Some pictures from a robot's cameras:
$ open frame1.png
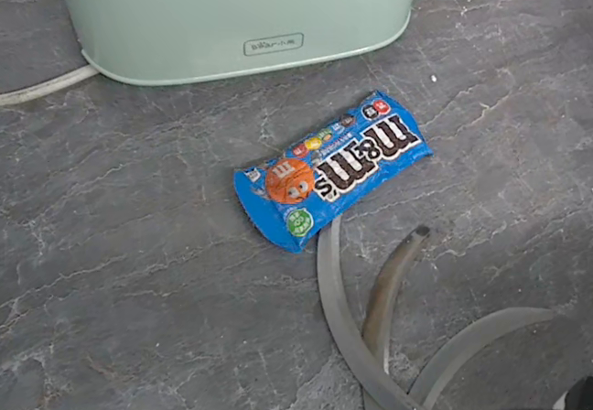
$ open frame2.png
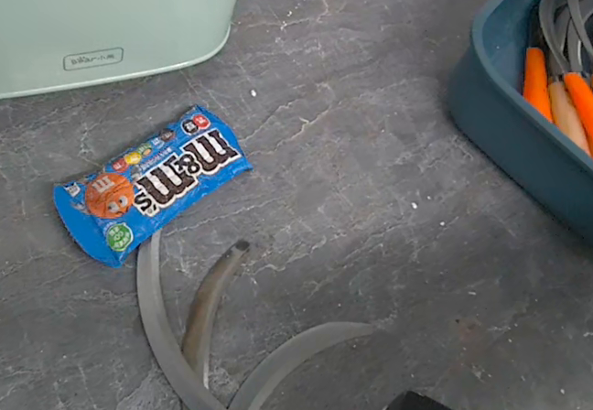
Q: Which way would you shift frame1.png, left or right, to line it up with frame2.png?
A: left
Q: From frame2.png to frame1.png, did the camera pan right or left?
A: left
